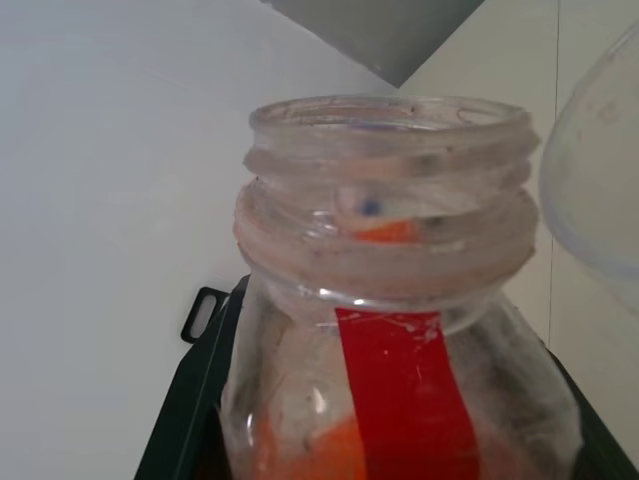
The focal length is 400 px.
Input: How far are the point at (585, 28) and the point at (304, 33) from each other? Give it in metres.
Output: 0.550
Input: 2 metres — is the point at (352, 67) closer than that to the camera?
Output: yep
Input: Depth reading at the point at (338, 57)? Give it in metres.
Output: 0.791
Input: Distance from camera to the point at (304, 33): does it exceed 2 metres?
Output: nope
